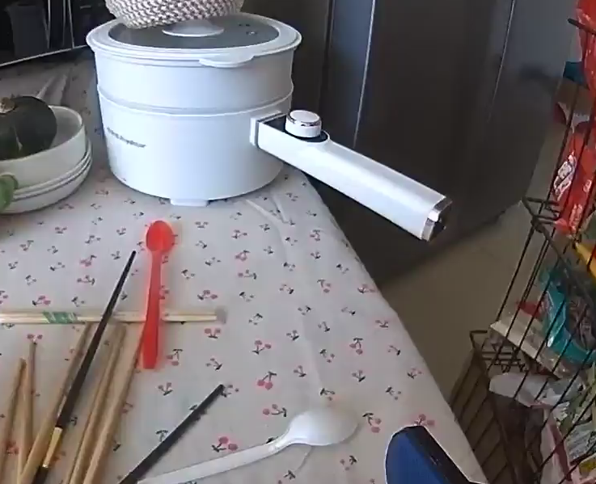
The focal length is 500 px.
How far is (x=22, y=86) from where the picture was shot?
2.070ft

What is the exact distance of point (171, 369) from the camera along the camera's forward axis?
36.1 centimetres

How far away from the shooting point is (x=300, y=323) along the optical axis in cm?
42.2

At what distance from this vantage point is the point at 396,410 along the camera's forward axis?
356mm

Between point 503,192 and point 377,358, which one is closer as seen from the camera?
point 377,358

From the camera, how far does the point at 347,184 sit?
446mm

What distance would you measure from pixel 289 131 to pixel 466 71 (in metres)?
0.445

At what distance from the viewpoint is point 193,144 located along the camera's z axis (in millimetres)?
488

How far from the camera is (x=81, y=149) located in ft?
1.662

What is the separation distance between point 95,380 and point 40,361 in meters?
0.051

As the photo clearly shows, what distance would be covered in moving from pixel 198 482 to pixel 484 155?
2.882 feet

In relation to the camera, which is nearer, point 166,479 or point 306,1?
point 166,479

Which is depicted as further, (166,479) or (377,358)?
(377,358)

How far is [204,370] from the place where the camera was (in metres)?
0.366

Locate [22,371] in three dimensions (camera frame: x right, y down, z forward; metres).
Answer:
(-0.208, 0.098, 0.330)

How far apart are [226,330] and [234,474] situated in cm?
13.4

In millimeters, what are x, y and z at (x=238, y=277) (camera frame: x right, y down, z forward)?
(-54, 33, 459)

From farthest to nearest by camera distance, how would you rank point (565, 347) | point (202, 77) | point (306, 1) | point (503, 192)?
point (503, 192)
point (306, 1)
point (202, 77)
point (565, 347)

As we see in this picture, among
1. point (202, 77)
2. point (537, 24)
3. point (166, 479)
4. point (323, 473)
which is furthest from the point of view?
point (537, 24)

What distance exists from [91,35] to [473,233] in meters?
0.950

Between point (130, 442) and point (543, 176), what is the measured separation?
158.4cm

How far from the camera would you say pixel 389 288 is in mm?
942

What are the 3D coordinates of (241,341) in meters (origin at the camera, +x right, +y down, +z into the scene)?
(-0.045, 0.080, 0.395)
